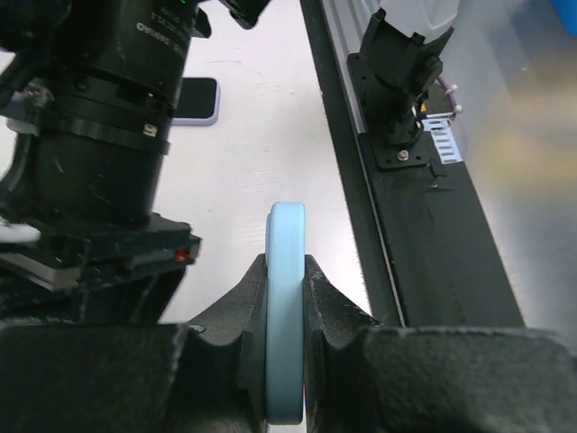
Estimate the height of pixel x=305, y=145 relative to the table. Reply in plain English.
Pixel x=305, y=145 is 0.0 centimeters above the table.

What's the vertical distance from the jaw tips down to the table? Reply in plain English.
The fingertips are 25.1 centimeters off the table.

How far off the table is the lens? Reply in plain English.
The lens's height over the table is 39.6 centimeters.

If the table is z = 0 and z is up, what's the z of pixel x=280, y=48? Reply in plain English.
Relative to the table, the height of pixel x=280, y=48 is 0.0 centimeters.

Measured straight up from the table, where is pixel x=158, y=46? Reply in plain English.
Relative to the table, the height of pixel x=158, y=46 is 29.5 centimeters.

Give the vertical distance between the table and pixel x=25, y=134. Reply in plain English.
Measured up from the table, pixel x=25, y=134 is at 28.6 centimeters.

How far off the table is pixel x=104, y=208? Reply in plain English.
Measured up from the table, pixel x=104, y=208 is at 27.3 centimeters.

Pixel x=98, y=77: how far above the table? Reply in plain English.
Relative to the table, the height of pixel x=98, y=77 is 29.5 centimeters.

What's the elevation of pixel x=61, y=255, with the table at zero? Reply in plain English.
Measured up from the table, pixel x=61, y=255 is at 28.6 centimeters.

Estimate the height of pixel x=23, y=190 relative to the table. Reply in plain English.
Pixel x=23, y=190 is 28.0 centimeters above the table.

